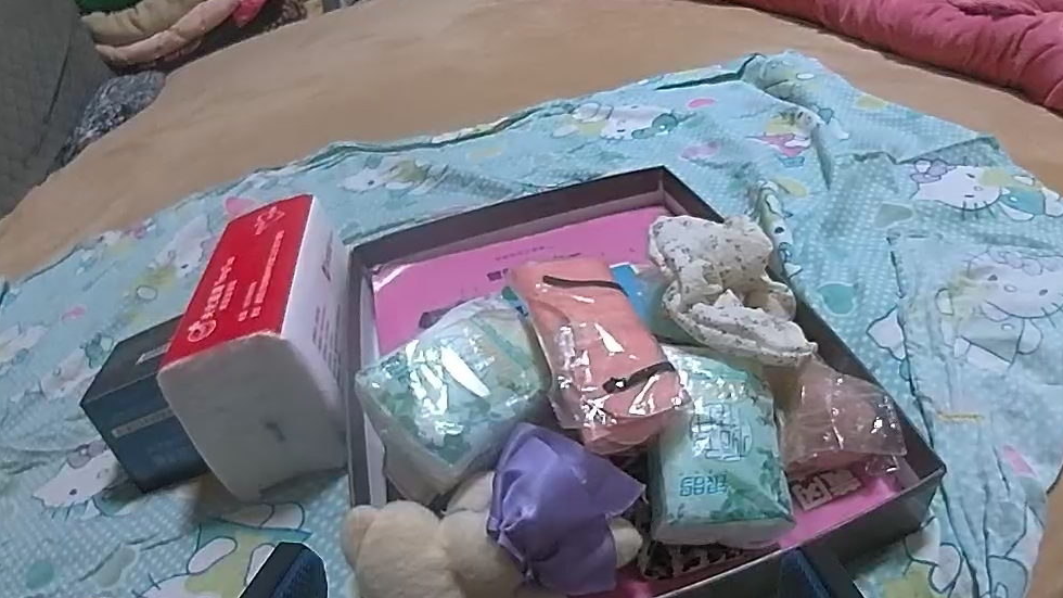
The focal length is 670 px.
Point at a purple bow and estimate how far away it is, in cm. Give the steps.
Pixel: (561, 507)
Opposite edges: (534, 584), (581, 444)
Apparent size = sqrt((581 - 534)^2 + (584 - 444)^2) = 148 px
Physical size ≈ 5.0 cm
Distance from the camera = focal length * physical size / apparent size = 670 * 5.0 / 148 = 22.6 cm
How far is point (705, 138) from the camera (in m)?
0.548
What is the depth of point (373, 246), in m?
0.429
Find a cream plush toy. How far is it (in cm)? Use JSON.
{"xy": [420, 583], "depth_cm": 21.3}
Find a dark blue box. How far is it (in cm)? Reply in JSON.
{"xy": [138, 415], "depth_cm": 32.2}
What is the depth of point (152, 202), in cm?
69.9
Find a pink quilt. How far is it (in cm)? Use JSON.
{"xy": [1006, 8], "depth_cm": 53.5}
